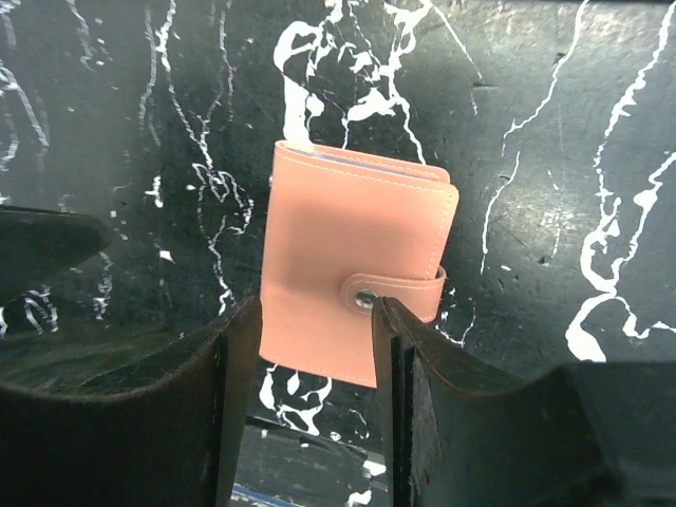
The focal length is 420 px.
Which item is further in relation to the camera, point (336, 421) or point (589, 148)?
point (336, 421)

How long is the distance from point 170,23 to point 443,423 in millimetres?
185

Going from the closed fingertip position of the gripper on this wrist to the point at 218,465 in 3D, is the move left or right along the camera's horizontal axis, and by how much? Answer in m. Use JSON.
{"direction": "left", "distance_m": 0.019}

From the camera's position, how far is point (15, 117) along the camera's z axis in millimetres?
205

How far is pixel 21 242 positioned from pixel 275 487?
8.62 inches

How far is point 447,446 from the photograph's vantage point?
0.06m

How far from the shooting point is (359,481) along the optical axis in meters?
0.26

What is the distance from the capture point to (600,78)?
0.15 meters

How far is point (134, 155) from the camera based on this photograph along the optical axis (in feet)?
0.66

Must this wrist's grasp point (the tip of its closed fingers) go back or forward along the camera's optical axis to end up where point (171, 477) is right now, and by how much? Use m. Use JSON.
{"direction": "back", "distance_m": 0.081}

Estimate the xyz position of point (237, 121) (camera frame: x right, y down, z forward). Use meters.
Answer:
(-0.045, -0.059, 0.182)

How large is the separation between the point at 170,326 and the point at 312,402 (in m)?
0.09

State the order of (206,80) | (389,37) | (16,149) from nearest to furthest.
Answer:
(389,37), (206,80), (16,149)

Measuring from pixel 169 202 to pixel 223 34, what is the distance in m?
0.08

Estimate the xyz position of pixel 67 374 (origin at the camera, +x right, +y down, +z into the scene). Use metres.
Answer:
(-0.179, 0.077, 0.271)

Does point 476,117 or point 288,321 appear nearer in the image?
point 476,117

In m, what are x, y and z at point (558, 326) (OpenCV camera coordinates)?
(0.100, 0.032, 0.187)

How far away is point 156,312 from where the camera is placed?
237 millimetres

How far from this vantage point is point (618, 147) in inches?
6.04

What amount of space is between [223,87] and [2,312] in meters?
0.22

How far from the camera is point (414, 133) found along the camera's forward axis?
16.7 cm

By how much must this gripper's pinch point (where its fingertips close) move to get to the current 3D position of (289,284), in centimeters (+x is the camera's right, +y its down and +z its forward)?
(-1.4, -0.5, 3.5)

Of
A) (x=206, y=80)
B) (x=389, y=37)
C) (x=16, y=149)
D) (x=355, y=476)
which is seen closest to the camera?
(x=389, y=37)

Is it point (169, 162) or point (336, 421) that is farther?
point (336, 421)

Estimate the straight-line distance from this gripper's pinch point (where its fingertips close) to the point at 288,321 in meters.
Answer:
0.05

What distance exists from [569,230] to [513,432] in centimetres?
15.0

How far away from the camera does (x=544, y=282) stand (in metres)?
0.18
